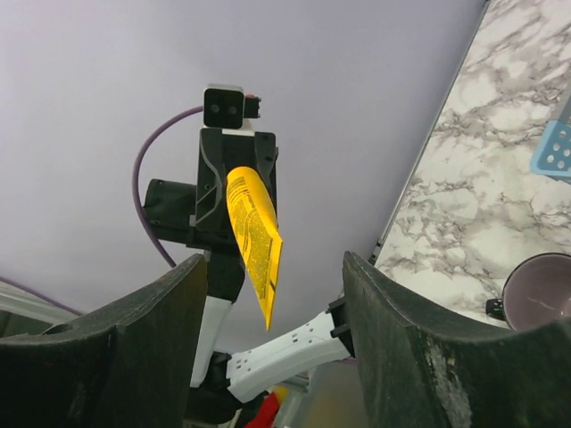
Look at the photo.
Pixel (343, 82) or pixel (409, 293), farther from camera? pixel (343, 82)
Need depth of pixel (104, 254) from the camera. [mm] 709 mm
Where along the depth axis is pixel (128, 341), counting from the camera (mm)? 75 mm
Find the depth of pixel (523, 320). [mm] 344 mm
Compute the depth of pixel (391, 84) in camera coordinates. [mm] 789 mm
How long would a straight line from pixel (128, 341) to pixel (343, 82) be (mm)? 778 mm
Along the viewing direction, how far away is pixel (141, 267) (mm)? 727 mm
